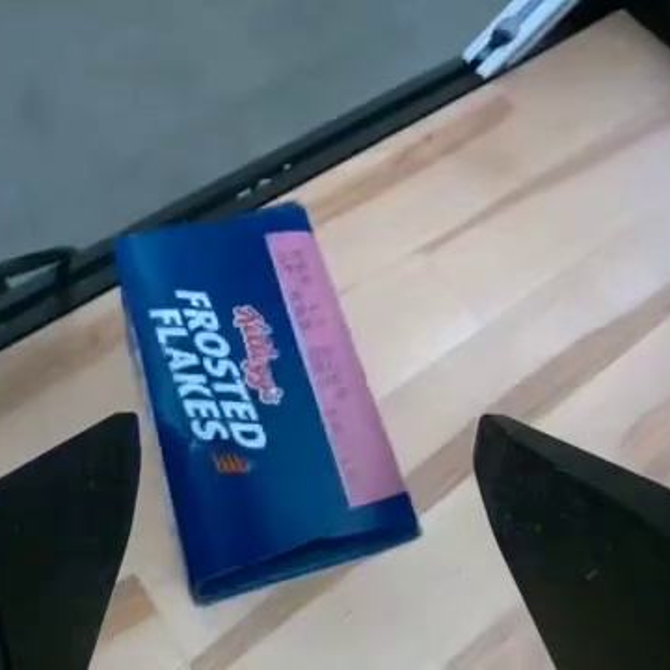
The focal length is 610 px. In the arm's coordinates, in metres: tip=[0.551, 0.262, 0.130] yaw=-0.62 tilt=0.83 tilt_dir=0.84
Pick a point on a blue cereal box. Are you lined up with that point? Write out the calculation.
Blue cereal box: at (287, 484)
Where the gripper would land if lowered vertically: (310, 440)
Offset right in the image ≈ -0.006 m
Offset up in the image ≈ -0.009 m
Image right, in the arm's axes = (cos(yaw), sin(yaw)) = (cos(-0.62), sin(-0.62)) = (0.814, -0.581)
Image up, in the arm's axes = (-sin(yaw), cos(yaw)) = (0.581, 0.814)
Move = offset right * image right + offset up * image up = -0.006 * (0.814, -0.581) + (-0.009) * (0.581, 0.814) = (-0.010, -0.004) m
New position = tip + move = (0.551, 0.262) + (-0.010, -0.004) = (0.541, 0.258) m
Length of the move = sqrt((-0.010)^2 + (-0.004)^2) = 0.011 m
Lined up (within 0.02 m)? 0.011 < 0.02, so yes
